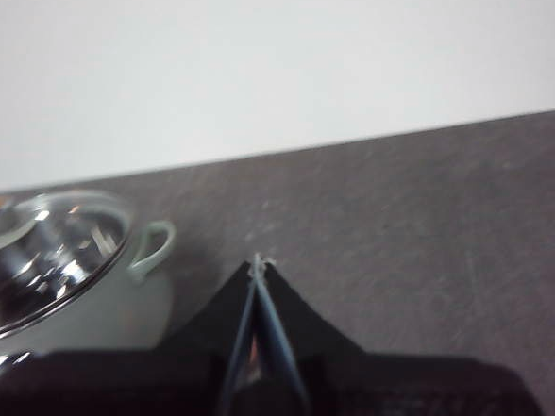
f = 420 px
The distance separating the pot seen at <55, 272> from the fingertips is 437mm.
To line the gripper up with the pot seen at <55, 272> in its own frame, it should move 236mm left and 197mm down.
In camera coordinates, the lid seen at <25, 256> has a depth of 477mm.
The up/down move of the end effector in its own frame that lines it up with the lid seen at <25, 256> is 171mm down.
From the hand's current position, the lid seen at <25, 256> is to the left.
